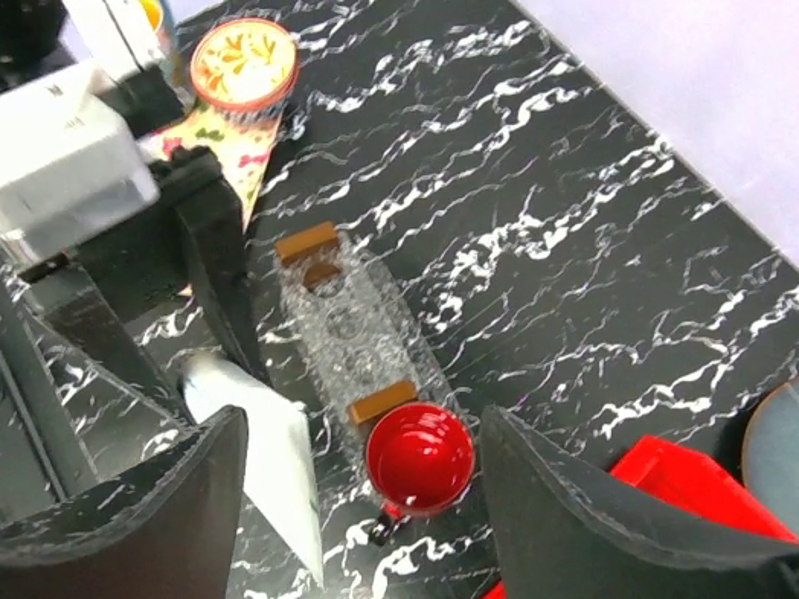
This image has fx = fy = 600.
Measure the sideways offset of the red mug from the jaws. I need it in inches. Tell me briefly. Looks like 1.7 in right.
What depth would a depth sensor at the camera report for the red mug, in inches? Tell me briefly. I'd say 20.3 in.
